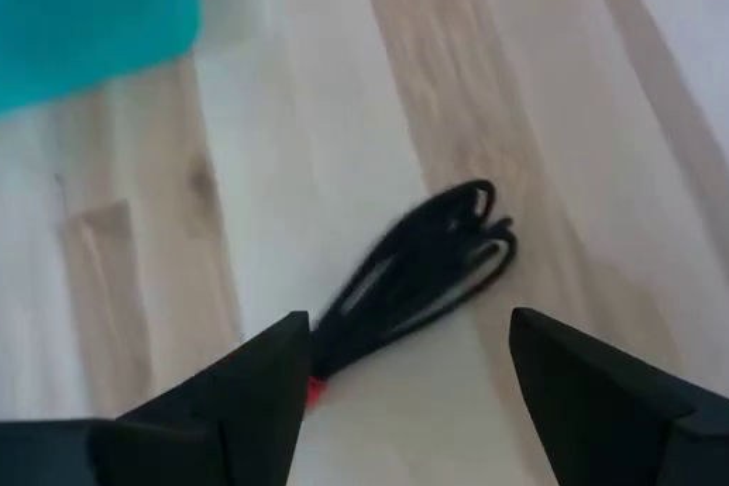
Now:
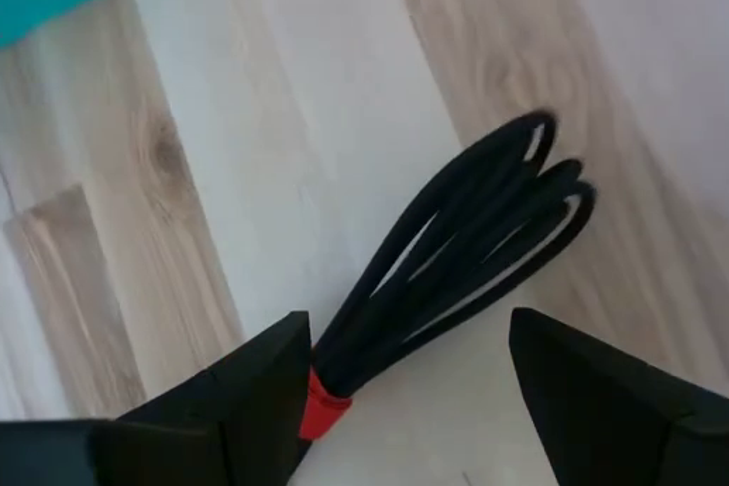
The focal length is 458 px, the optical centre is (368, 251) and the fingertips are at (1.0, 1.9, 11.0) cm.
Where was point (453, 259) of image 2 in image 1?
[415, 279]
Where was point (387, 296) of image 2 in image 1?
[363, 303]
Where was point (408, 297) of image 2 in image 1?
[380, 304]
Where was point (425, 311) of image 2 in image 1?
[389, 316]
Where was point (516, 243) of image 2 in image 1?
[459, 271]
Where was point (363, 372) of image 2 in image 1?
[339, 357]
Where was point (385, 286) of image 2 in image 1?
[363, 295]
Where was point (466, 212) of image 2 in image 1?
[425, 245]
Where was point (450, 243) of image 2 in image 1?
[413, 268]
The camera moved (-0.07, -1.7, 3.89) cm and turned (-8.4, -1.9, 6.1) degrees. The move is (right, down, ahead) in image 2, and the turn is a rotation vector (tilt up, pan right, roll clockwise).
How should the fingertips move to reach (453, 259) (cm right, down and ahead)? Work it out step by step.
Same point in image 1: (415, 279)
Lens distortion: small
With the camera's turn undone = (415, 279) rotated by (8.4, 1.9, -6.1) degrees = (430, 206)
Shift in y = 206 - 259 = -53 px
Pixels from centre = 206 - 251 = -45 px
Depth = (focal length * move down - pixels from centre * move ahead) / shift = (458 * (-1.7) - (-45) * 3.89) / (-53) = (-778.6 - (-175.05)) / (-53) = -603.55 / (-53) = 11.4 cm
Right of the camera = (x - centre x) * depth / focal length = (453 - 368) * 11.4 / 458 = 2.1 cm
Down from the camera = (y - centre y) * depth / focal length = (259 - 251) * 11.4 / 458 = 0.2 cm
Offset = (right, down, depth) - fingertips = (2.1, 0.2, 11.4) - (1.0, 1.9, 11.0) = (1.1, -1.7, 0.4) cm
Between the fingers? maybe
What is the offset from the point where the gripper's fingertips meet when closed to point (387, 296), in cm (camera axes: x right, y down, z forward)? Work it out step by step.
Same point in image 1: (363, 303)
Lens distortion: small
With the camera's turn undone = (363, 303) rotated by (8.4, 1.9, -6.1) degrees = (380, 235)
Shift in y = 235 - 296 = -61 px
Pixels from centre = 235 - 251 = -16 px
Depth = (focal length * move down - pixels from centre * move ahead) / shift = (458 * (-1.7) - (-16) * 3.89) / (-61) = (-778.6 - (-62.24)) / (-61) = -716.36 / (-61) = 11.7 cm
Right of the camera = (x - centre x) * depth / focal length = (387 - 368) * 11.7 / 458 = 0.5 cm
Down from the camera = (y - centre y) * depth / focal length = (296 - 251) * 11.7 / 458 = 1.1 cm
Offset = (right, down, depth) - fingertips = (0.5, 1.1, 11.7) - (1.0, 1.9, 11.0) = (-0.5, -0.8, 0.7) cm
Between the fingers? maybe
